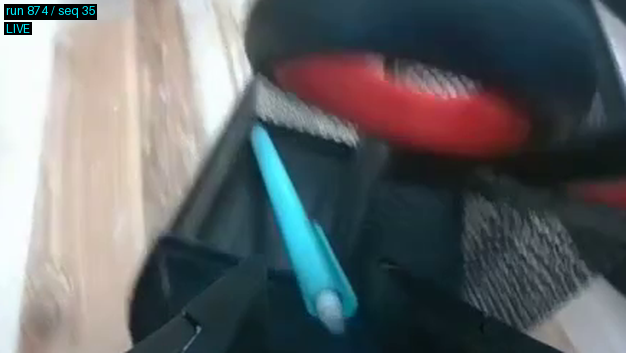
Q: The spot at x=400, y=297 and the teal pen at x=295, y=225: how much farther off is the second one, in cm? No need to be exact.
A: 5 cm
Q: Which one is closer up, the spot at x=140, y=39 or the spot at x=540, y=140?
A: the spot at x=540, y=140
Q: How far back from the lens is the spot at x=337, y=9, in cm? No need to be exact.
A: 6 cm
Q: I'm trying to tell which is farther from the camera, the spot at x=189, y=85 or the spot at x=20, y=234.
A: the spot at x=189, y=85
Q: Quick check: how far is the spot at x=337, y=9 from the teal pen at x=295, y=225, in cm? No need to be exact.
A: 8 cm
